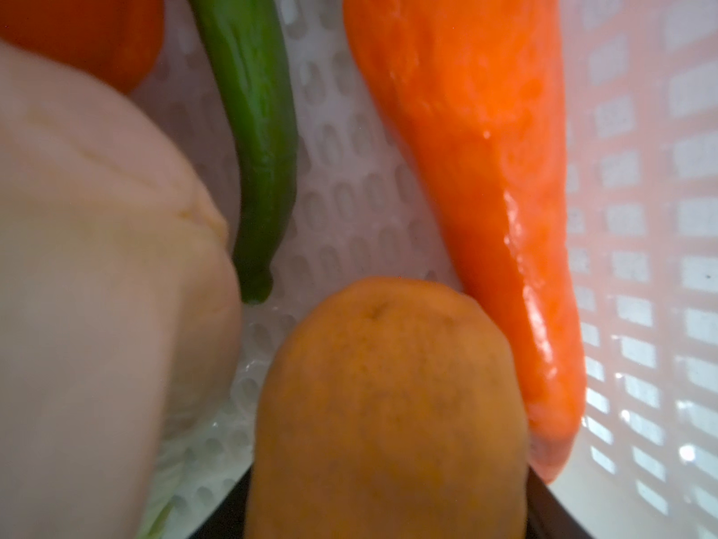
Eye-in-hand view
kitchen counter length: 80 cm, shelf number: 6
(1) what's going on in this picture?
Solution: it's a close-up of some vegetables, including a green chili pepper and a long orange one, in a pale plastic basket with holes.
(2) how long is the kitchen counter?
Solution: the kitchen counter is 80 cm long.
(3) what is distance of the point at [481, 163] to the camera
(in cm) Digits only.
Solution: 6.4
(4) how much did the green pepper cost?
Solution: i can't tell the price from a photo.
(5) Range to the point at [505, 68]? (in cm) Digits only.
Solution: 5.8
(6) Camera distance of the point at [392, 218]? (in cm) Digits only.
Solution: 9.8
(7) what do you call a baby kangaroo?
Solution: a joey
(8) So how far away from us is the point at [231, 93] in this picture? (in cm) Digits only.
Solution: 7.5
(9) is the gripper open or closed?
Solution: partly open, around a rounded brown item
